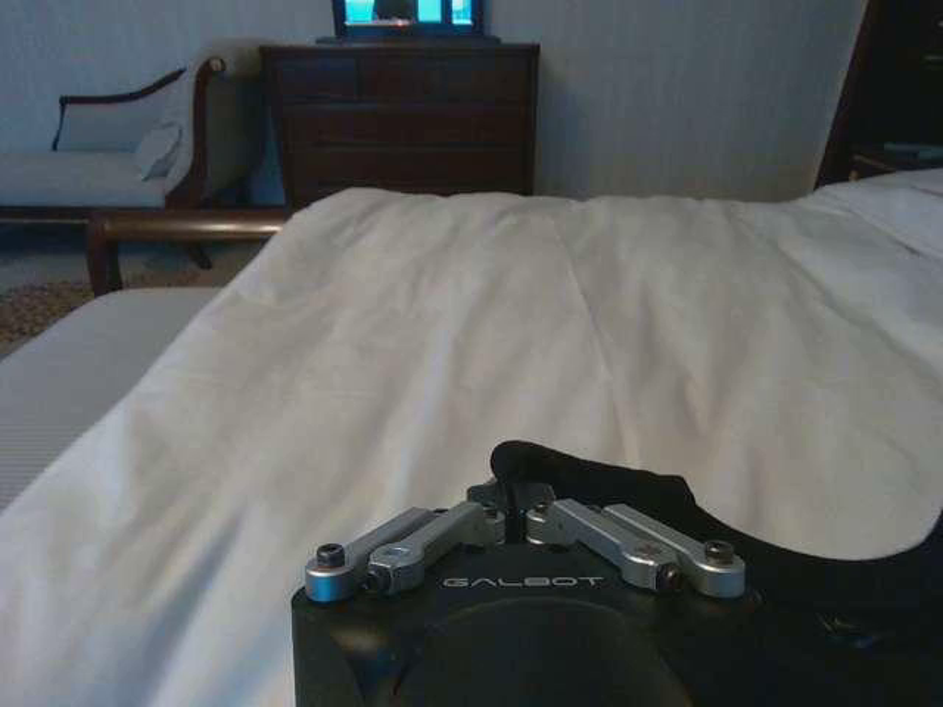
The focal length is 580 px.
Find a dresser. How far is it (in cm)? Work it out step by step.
Pixel: (401, 117)
Edge pixels: (276, 126), (535, 117)
Size in pixels = sqrt((535 - 276)^2 + (126 - 117)^2) = 259 px
Physical size ≈ 111.6 cm
Depth = focal length * physical size / size in pixels = 580 * 111.6 / 259 = 249.9 cm
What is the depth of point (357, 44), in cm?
237.0
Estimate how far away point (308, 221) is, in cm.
100.1
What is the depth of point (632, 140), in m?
2.984
